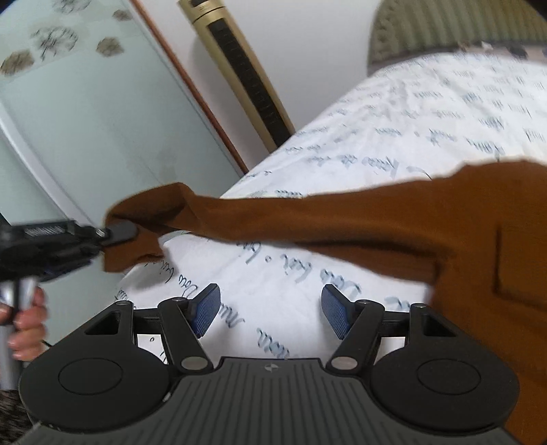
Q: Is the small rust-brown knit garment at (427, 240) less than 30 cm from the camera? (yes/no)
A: Yes.
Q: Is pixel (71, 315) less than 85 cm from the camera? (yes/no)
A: Yes.
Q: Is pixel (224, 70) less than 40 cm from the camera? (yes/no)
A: No.
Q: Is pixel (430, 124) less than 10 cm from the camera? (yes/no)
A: No.
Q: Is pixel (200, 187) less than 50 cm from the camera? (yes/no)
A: No.
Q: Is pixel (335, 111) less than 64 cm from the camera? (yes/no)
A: Yes.
